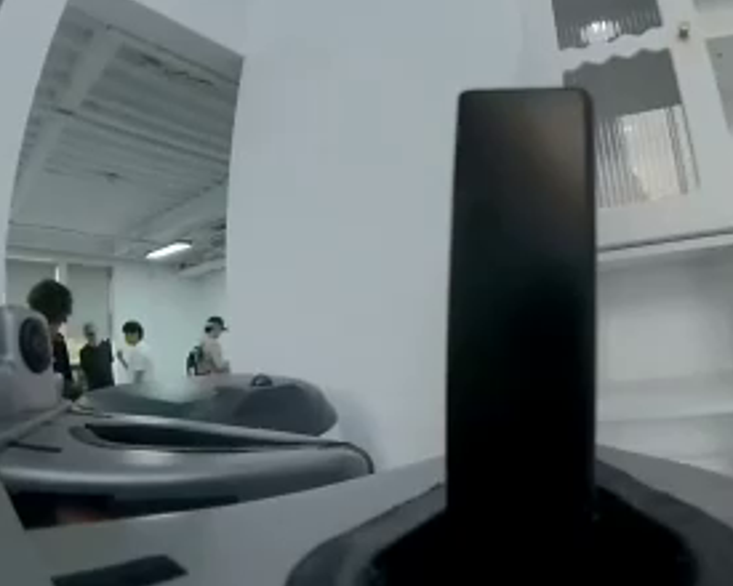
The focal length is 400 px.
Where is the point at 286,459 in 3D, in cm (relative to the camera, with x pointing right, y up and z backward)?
(-2.4, -4.7, -12.0)

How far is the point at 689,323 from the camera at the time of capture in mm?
596

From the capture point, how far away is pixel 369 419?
1.18 metres

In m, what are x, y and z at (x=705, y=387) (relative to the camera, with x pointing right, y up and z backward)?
(0.525, -0.178, -0.493)

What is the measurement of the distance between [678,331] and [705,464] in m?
0.28

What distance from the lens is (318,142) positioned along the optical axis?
4.503ft

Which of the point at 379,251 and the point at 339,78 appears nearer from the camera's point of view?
the point at 379,251

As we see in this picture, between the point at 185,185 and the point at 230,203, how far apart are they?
2.77 m

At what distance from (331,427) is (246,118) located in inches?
52.03

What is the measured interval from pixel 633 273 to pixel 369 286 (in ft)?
2.36

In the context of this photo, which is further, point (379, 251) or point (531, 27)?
point (379, 251)

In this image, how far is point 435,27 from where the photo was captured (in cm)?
107.3

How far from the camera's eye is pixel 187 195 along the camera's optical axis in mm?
4502

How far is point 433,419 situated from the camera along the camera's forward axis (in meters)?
1.03

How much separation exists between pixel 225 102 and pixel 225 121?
0.27 m

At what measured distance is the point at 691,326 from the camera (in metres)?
0.59

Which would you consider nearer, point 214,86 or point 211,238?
point 214,86

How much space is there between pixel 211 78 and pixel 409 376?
1.91m

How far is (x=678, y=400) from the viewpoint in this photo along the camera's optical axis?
0.48 meters

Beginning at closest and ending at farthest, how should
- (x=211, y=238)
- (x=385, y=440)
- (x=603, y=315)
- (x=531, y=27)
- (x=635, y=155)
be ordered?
(x=635, y=155), (x=531, y=27), (x=603, y=315), (x=385, y=440), (x=211, y=238)

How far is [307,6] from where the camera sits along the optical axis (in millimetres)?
1536

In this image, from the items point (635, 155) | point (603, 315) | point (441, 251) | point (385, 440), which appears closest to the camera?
point (635, 155)

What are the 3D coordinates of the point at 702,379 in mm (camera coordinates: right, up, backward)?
(570, -179, -542)
